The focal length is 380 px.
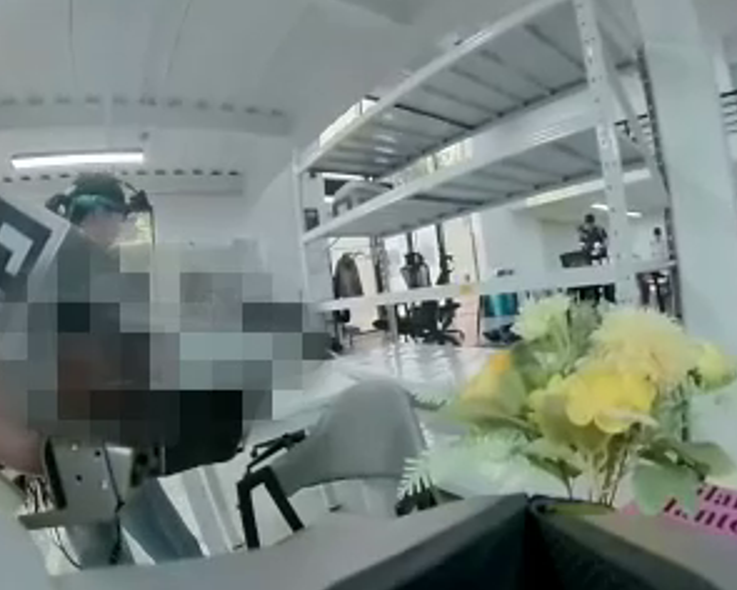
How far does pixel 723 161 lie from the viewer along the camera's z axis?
2.656 feet

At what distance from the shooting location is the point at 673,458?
6.54 inches

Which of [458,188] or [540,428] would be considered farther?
[458,188]

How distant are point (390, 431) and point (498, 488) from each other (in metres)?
0.734

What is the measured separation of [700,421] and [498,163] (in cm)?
120.2

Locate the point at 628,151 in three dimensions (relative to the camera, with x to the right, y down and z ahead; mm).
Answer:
(867, -534, 1057)

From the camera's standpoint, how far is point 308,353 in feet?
0.655

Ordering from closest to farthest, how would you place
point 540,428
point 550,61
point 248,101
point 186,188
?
point 540,428 → point 550,61 → point 248,101 → point 186,188

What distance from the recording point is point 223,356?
0.192m

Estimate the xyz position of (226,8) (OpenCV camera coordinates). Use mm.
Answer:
(-1041, -1757, 2210)

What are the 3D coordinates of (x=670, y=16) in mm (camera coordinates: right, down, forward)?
(966, -1058, 874)

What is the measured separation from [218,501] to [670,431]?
6.489ft

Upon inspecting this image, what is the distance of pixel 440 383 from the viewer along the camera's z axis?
5.111ft

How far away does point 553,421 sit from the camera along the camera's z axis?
7.60 inches

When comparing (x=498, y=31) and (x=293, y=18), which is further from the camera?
(x=293, y=18)

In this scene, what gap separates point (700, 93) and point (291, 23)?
8.402 ft

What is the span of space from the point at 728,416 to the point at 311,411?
55.68 inches

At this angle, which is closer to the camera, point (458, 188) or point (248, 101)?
point (458, 188)

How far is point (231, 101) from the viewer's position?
136.06 inches

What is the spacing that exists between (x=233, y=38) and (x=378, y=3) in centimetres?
108.3

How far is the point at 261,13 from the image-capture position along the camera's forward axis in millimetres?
2305

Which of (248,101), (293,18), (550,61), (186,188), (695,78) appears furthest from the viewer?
(186,188)

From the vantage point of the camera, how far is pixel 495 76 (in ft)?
4.497
